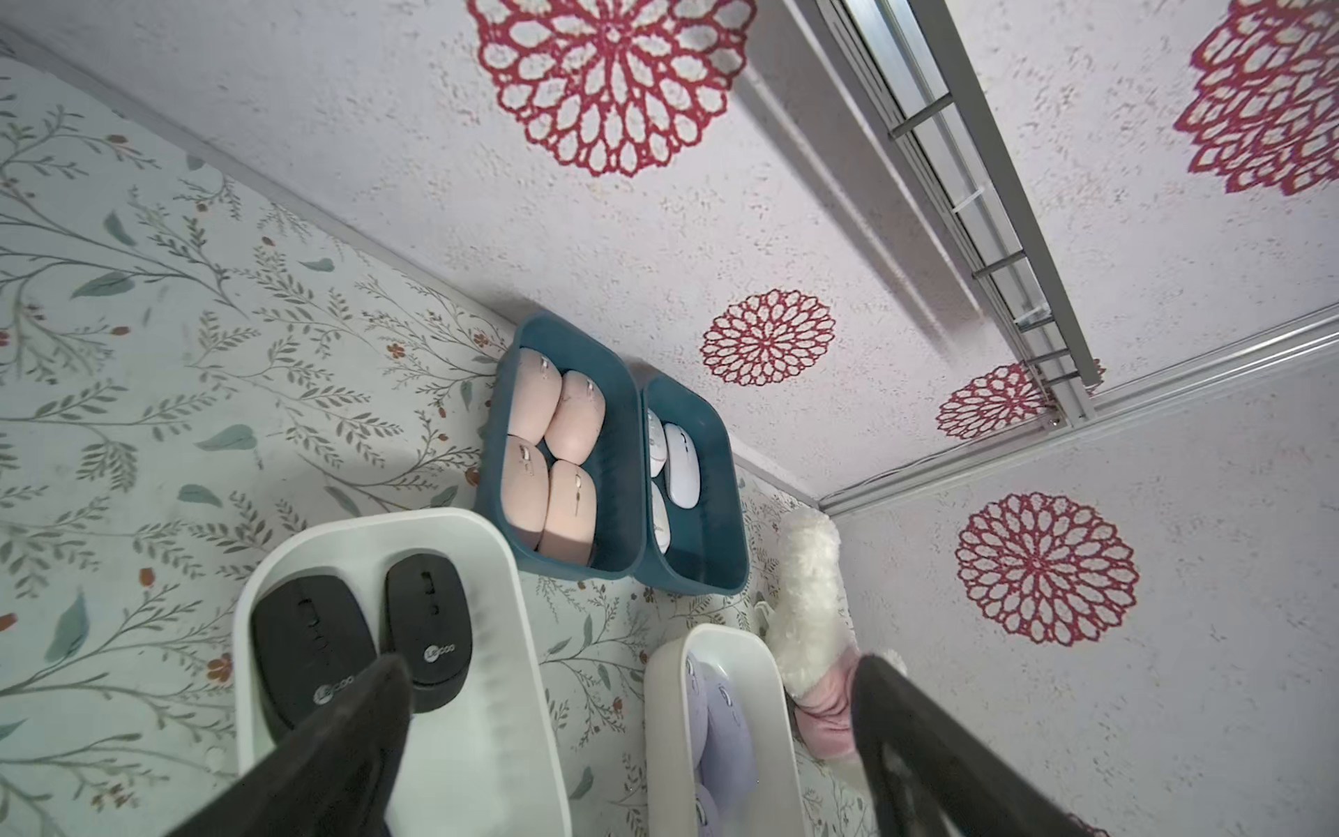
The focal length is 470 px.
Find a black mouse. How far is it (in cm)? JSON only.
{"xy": [429, 635], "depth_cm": 32.2}
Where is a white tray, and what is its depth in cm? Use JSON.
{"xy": [481, 777], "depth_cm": 33.2}
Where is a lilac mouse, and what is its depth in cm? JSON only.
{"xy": [727, 765], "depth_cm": 45.6}
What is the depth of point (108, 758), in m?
0.229
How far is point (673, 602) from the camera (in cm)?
53.4
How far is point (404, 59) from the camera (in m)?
0.367
